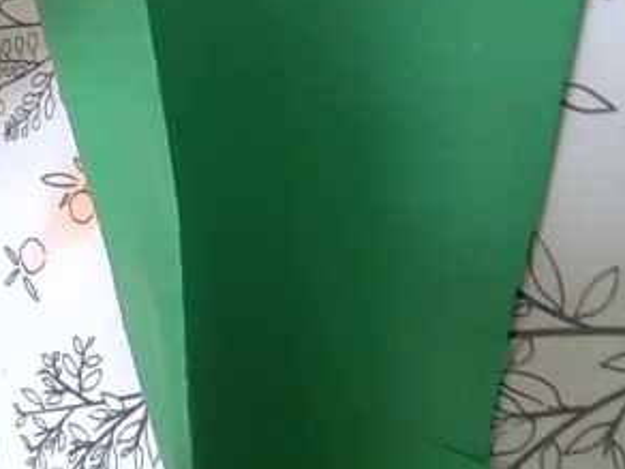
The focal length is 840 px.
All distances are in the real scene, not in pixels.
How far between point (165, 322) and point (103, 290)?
0.03 m

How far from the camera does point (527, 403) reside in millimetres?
88

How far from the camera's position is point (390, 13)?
0.307ft

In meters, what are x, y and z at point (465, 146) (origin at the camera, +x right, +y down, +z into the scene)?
(0.015, -0.009, 0.090)

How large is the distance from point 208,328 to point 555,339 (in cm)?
3.9

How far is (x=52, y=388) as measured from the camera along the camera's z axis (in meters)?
0.12

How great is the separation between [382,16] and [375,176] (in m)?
0.02

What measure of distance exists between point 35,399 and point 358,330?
5.8 cm

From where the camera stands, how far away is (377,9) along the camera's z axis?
0.09 m

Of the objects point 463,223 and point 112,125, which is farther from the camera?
point 112,125

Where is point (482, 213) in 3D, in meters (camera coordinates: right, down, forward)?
(0.017, -0.002, 0.089)

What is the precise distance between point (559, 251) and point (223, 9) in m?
0.05

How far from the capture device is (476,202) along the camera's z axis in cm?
8.9

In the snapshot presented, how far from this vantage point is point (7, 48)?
0.13 meters

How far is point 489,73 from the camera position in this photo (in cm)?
8.9

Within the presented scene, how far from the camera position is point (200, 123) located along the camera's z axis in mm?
102

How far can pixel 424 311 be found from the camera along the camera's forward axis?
0.299 feet

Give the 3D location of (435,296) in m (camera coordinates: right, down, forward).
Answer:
(0.013, 0.007, 0.091)

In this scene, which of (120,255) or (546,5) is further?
(120,255)

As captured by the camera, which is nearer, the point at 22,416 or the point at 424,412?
the point at 424,412
